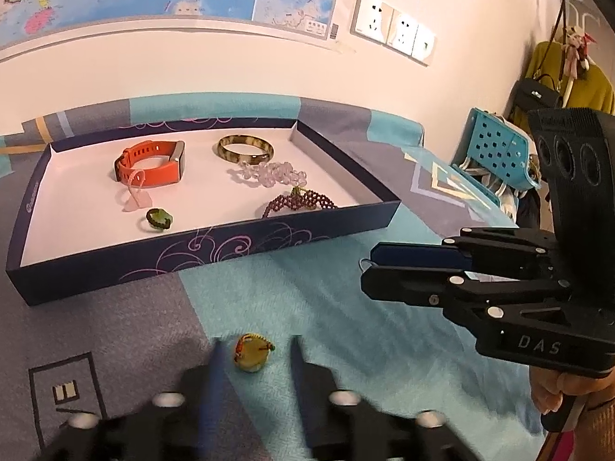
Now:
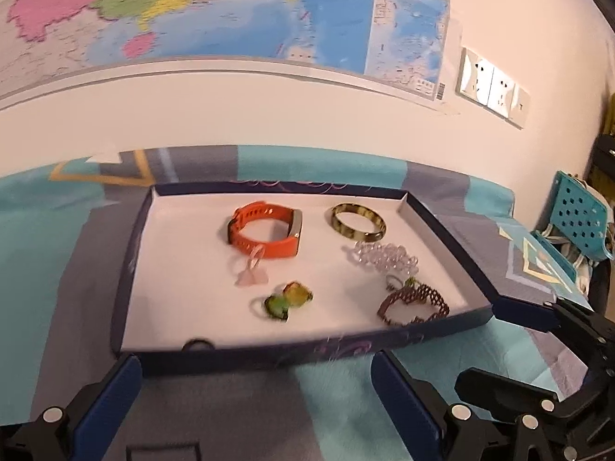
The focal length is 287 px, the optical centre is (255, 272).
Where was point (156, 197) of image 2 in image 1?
[54, 154]
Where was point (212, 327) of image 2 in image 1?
[100, 243]
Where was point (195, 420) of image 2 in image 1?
[87, 331]
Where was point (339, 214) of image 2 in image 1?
[227, 145]
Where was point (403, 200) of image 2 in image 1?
[293, 128]
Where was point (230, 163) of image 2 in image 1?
[122, 115]
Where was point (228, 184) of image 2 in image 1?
[117, 131]
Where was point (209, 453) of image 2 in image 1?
[101, 360]
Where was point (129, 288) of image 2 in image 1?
[26, 224]
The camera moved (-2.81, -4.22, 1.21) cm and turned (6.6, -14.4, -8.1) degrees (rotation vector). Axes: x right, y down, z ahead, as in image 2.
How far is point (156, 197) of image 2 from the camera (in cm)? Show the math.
Match in image 1: (54, 154)
Lens distortion: too large to triangulate
Estimated depth ≈ 26.4 cm
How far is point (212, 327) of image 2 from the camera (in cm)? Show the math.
Match in image 1: (100, 243)
Lens distortion: too large to triangulate
Estimated depth ≈ 18.1 cm
